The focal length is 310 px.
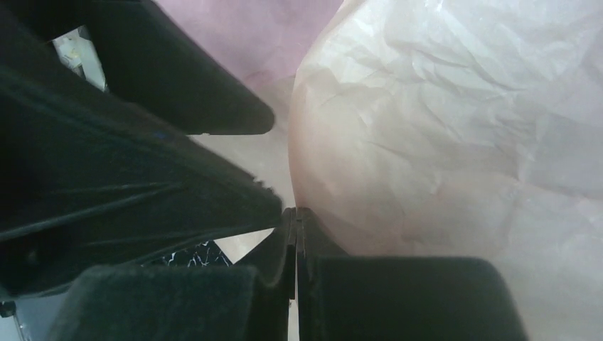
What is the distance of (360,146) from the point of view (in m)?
0.151

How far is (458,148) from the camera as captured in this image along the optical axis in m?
0.141

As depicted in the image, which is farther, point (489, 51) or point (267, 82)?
point (267, 82)

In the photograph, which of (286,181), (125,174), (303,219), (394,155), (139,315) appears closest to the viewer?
(139,315)

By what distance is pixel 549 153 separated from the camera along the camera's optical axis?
0.132 metres

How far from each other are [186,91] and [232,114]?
2.4 centimetres

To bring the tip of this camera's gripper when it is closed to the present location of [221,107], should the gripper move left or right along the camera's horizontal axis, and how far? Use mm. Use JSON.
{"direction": "left", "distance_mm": 38}

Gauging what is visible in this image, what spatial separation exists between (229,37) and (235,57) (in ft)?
0.062

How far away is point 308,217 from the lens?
0.125 m

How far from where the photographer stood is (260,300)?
41 millimetres

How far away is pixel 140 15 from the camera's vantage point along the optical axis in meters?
0.123

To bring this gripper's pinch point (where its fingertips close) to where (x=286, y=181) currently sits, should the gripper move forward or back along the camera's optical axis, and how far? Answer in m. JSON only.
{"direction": "forward", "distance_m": 0.073}

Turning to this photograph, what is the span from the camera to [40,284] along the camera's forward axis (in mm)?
89

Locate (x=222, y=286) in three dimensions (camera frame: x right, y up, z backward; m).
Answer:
(-0.008, -0.012, -0.032)

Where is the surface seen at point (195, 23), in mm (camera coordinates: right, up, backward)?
(-95, 133, -272)

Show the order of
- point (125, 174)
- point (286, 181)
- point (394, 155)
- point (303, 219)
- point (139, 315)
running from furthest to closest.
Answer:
point (286, 181), point (394, 155), point (303, 219), point (125, 174), point (139, 315)

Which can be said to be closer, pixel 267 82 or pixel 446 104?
pixel 446 104

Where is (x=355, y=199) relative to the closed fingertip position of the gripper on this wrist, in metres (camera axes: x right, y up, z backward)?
(0.029, 0.006, -0.005)

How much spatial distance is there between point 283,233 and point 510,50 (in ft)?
0.401

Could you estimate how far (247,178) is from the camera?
0.324 feet

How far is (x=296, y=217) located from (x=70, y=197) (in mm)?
76

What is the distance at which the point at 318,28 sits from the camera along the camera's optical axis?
7.91 inches

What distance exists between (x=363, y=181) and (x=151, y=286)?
12.8 cm

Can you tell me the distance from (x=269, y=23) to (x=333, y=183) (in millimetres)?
138

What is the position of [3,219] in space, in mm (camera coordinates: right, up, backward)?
(-75, -11, -77)

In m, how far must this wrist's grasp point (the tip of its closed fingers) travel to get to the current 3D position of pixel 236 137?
0.122

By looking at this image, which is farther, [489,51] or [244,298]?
[489,51]
